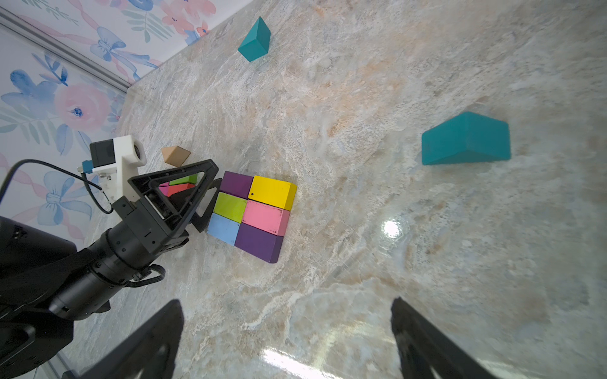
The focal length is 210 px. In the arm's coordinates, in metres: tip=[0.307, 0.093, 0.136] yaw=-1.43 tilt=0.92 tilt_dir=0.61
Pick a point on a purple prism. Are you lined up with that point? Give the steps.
Purple prism: pixel (256, 241)
Going straight down, the gripper lands at: (361, 288)
Gap right in the picture ≈ -0.117 m
Gap up in the picture ≈ 0.045 m
Picture right, in the arm's axes = (cos(yaw), sin(yaw)) = (cos(-1.43), sin(-1.43)) = (0.140, -0.990)
Picture up, in the arm's axes = (-sin(yaw), cos(yaw)) = (0.990, 0.140)
Move = gap right × picture right + gap up × picture up = -0.117 × (0.140, -0.990) + 0.045 × (0.990, 0.140) = (0.028, 0.122) m
New position = tip + move = (0.307, 0.093) + (0.028, 0.122) = (0.335, 0.215) m
Length of the move = √(0.028² + 0.122²) = 0.125 m
Lined up (within 0.02 m)? 0.125 ≥ 0.02, so no
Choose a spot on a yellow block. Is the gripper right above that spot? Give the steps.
Yellow block: pixel (272, 192)
Going straight down, the gripper lands at: (361, 288)
Gap right in the picture ≈ -0.093 m
Gap up in the picture ≈ 0.098 m
Picture right, in the arm's axes = (cos(yaw), sin(yaw)) = (cos(-1.43), sin(-1.43)) = (0.140, -0.990)
Picture up, in the arm's axes = (-sin(yaw), cos(yaw)) = (0.990, 0.140)
Move = gap right × picture right + gap up × picture up = -0.093 × (0.140, -0.990) + 0.098 × (0.990, 0.140) = (0.084, 0.106) m
New position = tip + move = (0.307, 0.093) + (0.084, 0.106) = (0.391, 0.199) m
Length of the move = √(0.084² + 0.106²) = 0.135 m
Lined up (within 0.02 m)? 0.135 ≥ 0.02, so no
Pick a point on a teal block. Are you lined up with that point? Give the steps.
Teal block: pixel (471, 138)
Going straight down, the gripper lands at: (361, 288)
Gap right in the picture ≈ 0.098 m
Gap up in the picture ≈ 0.102 m
Picture right, in the arm's axes = (cos(yaw), sin(yaw)) = (cos(-1.43), sin(-1.43)) = (0.140, -0.990)
Picture up, in the arm's axes = (-sin(yaw), cos(yaw)) = (0.990, 0.140)
Move = gap right × picture right + gap up × picture up = 0.098 × (0.140, -0.990) + 0.102 × (0.990, 0.140) = (0.115, -0.083) m
New position = tip + move = (0.307, 0.093) + (0.115, -0.083) = (0.422, 0.010) m
Length of the move = √(0.115² + (-0.083)²) = 0.142 m
Lined up (within 0.02 m)? 0.142 ≥ 0.02, so no
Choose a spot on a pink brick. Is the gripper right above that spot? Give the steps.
Pink brick: pixel (264, 216)
Going straight down, the gripper lands at: (361, 288)
Gap right in the picture ≈ -0.105 m
Gap up in the picture ≈ 0.071 m
Picture right, in the arm's axes = (cos(yaw), sin(yaw)) = (cos(-1.43), sin(-1.43)) = (0.140, -0.990)
Picture up, in the arm's axes = (-sin(yaw), cos(yaw)) = (0.990, 0.140)
Move = gap right × picture right + gap up × picture up = -0.105 × (0.140, -0.990) + 0.071 × (0.990, 0.140) = (0.056, 0.114) m
New position = tip + move = (0.307, 0.093) + (0.056, 0.114) = (0.363, 0.207) m
Length of the move = √(0.056² + 0.114²) = 0.127 m
Lined up (within 0.02 m)? 0.127 ≥ 0.02, so no
